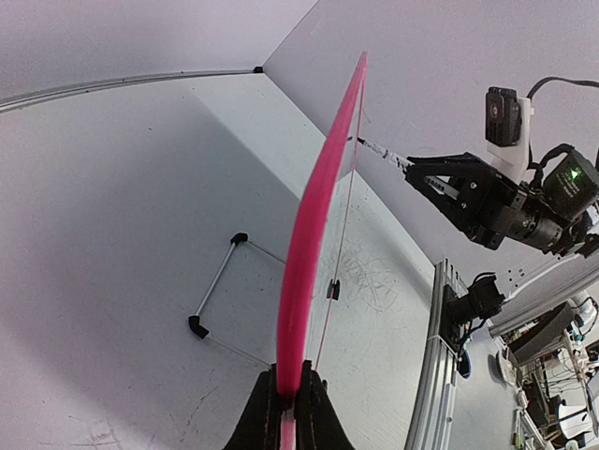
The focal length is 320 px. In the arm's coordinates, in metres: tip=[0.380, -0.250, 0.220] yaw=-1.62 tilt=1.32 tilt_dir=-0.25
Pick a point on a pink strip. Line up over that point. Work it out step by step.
Pink strip: at (311, 220)
Going straight down, the gripper lands at: (140, 424)
Error right in the image ≈ -0.030 m (as if seen from straight overhead; perspective puts the point's pixel right of the landing spot)
Error up in the image ≈ 0.018 m
Image right, in the arm's axes = (cos(yaw), sin(yaw)) = (cos(-1.62), sin(-1.62)) = (-0.049, -0.999)
Image up, in the arm's axes = (-sin(yaw), cos(yaw)) = (0.999, -0.049)
Move = error right × image right + error up × image up = -0.030 × (-0.049, -0.999) + 0.018 × (0.999, -0.049) = (0.019, 0.029) m
Target = tip + move = (0.380, -0.250) + (0.019, 0.029) = (0.399, -0.221) m
Length of the move = √(0.019² + 0.029²) = 0.035 m
Lined up before moving (within 0.02 m)? 0.035 ≥ 0.02, so no
